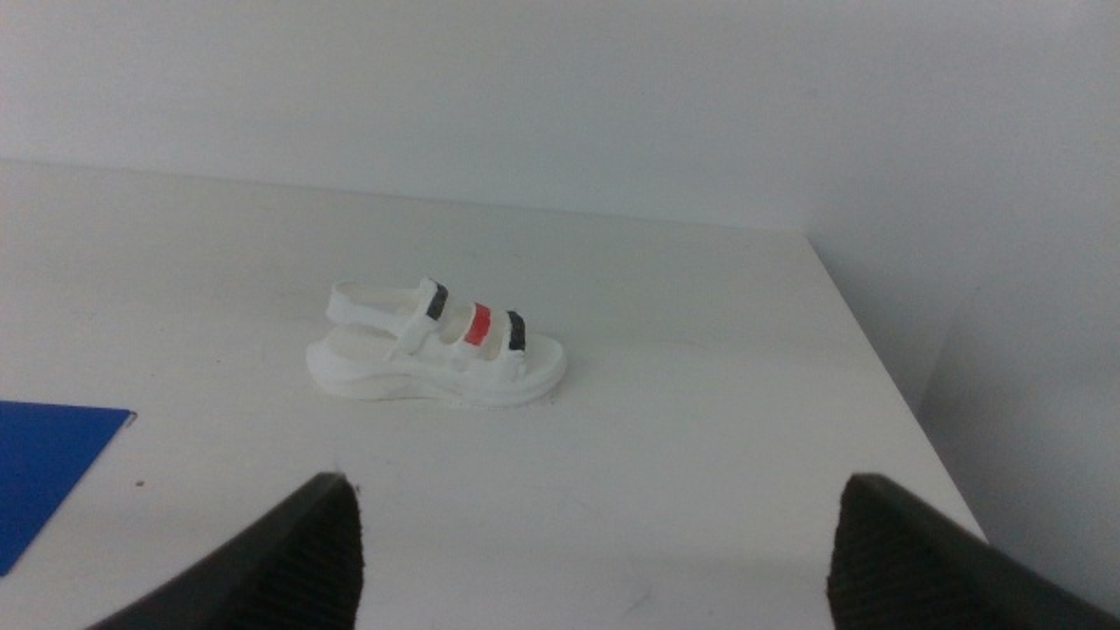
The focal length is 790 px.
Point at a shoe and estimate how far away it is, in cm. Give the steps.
Position in the image: (438, 343)
Opposite edges: (325, 335), (563, 348)
Size in the image = sqrt((563 - 325)^2 + (348 - 335)^2) = 238 px
Actual size: about 13.0 cm
Distance = focal length * actual size / size in the image = 790 * 13.0 / 238 = 43.2 cm
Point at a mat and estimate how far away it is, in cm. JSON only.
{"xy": [42, 464], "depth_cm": 34.6}
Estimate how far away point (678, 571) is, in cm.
32.9
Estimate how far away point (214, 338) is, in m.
0.445
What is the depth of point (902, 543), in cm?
9.8
